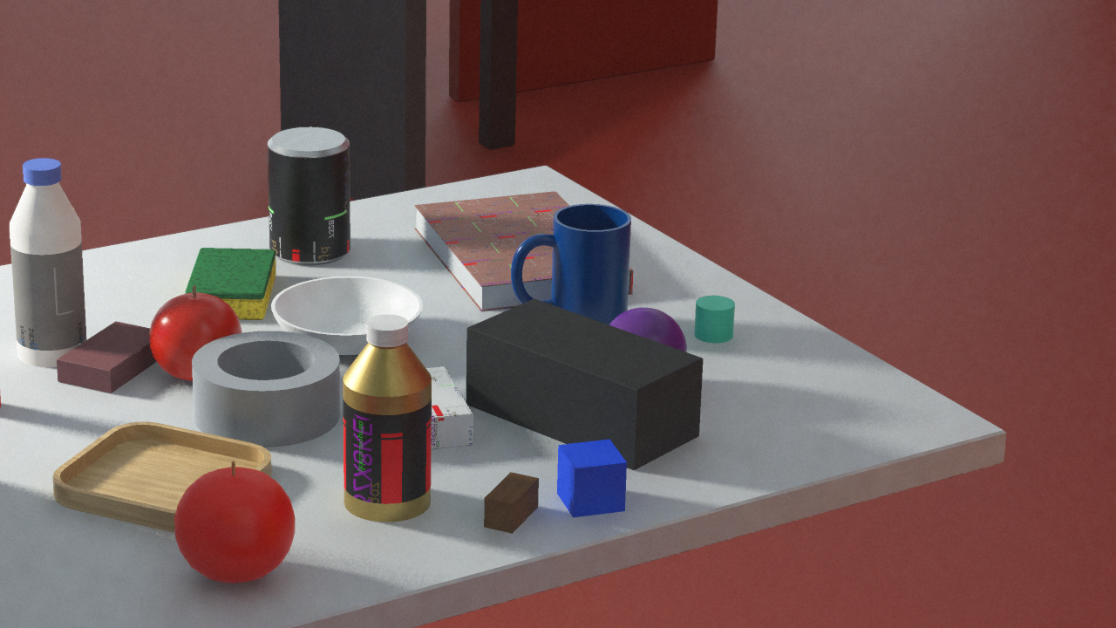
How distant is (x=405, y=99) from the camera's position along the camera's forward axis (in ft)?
14.79

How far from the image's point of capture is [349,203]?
232.7 centimetres

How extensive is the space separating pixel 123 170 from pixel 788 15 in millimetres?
1796

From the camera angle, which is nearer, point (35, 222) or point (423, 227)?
point (35, 222)

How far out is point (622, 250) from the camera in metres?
2.15

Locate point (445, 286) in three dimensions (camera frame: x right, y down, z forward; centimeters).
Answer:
(-10.0, -2.5, 228.4)

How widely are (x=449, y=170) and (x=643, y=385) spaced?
3.03 m

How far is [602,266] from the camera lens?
2149 millimetres

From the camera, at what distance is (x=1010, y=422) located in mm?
3947

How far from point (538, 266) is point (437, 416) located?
330 mm

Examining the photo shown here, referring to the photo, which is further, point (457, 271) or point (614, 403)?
point (457, 271)

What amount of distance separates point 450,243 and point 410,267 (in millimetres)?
44

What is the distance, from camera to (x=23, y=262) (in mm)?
2069

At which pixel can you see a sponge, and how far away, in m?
[236, 278], 2.221 m

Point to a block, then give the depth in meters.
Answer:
[591,478], 1.873 meters

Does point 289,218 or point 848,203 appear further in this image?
point 848,203

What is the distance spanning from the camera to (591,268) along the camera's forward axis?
7.046ft

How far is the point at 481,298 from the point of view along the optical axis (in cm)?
223.2

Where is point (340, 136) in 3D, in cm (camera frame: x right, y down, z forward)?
(-19.7, -16.1, 231.6)
